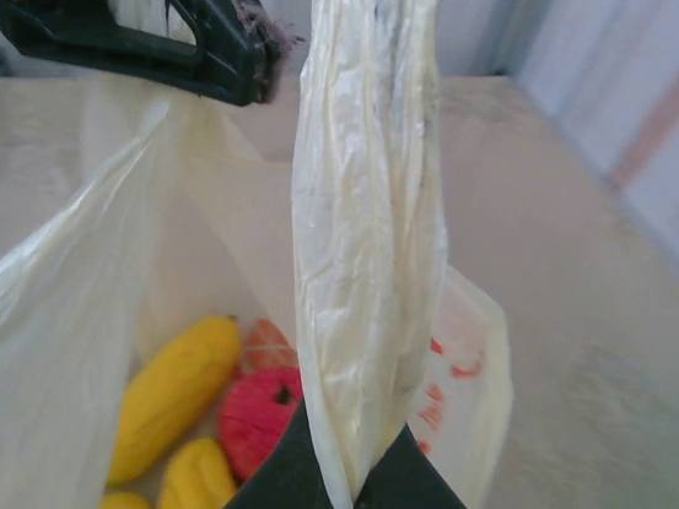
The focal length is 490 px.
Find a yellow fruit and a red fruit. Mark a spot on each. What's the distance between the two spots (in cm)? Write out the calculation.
Yellow fruit: at (163, 401), depth: about 29.2 cm
Red fruit: at (259, 406), depth: about 28.0 cm
Difference in the image plane: about 6.0 cm
Depth difference = 29.2 - 28.0 = 1.2 cm
Straight-line distance = sqrt(difference in the image plane^2 + depth difference^2) = sqrt(6.0^2 + 1.2^2) = 6.1 cm
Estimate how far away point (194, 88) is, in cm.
11.1
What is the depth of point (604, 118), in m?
0.623
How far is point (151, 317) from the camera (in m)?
0.374
